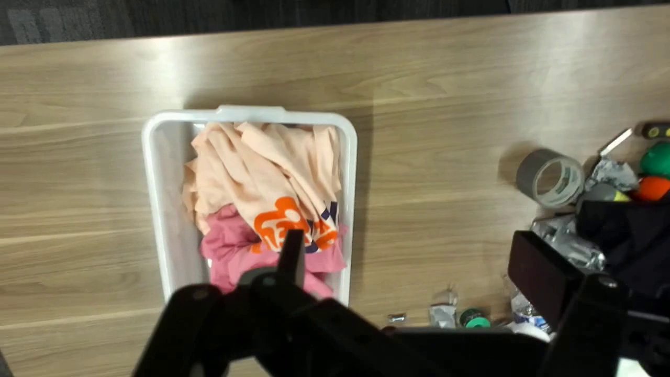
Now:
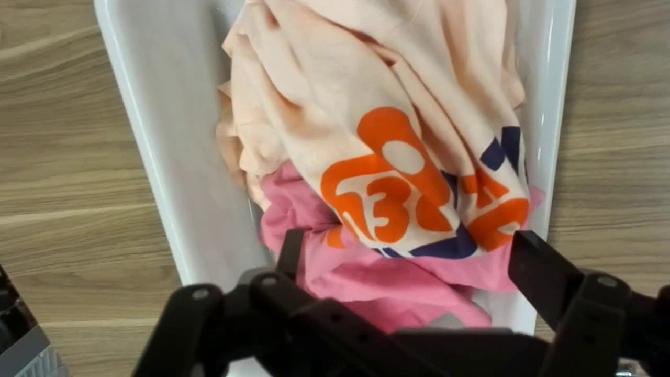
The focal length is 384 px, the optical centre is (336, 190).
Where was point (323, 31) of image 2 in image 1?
[260, 160]
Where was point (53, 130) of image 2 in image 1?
[51, 179]
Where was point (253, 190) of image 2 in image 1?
[199, 222]
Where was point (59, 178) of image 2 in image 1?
[46, 212]
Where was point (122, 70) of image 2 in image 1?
[150, 164]
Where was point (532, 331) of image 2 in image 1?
[347, 289]
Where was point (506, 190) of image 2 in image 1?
[329, 227]
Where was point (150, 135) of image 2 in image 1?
[158, 195]
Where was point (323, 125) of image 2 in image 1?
[255, 196]
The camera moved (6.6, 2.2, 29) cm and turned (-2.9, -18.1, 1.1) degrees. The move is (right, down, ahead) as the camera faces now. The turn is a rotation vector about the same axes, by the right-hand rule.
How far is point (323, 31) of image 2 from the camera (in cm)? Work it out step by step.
In image 1: (260, 160)
Lens distortion: small
With the camera's turn undone = (260, 160) rotated by (2.9, 18.1, -1.1) degrees = (382, 141)
Disparity in y = 141 − 31 = 110 px
Pixels from centre = 141 − 190 = -49 px
Depth = (focal length × move down − pixels from centre × move ahead) / disparity = (384 × 2.2 − (-49) × 29) / 110 = (844.8 − (-1421)) / 110 = 2265.8 / 110 = 20.6 cm
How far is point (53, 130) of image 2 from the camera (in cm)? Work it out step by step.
In image 1: (51, 179)
Lens distortion: small
With the camera's turn undone = (51, 179) rotated by (2.9, 18.1, -1.1) degrees = (207, 166)
Disparity in x = 207 − 53 = 154 px
Pixels from centre = 207 − 336 = -129 px
Depth = (focal length × move right − pixels from centre × move ahead) / disparity = (384 × 6.6 − (-129) × 29) / 154 = (2534.4 − (-3741)) / 154 = 6275.4 / 154 = 40.7 cm
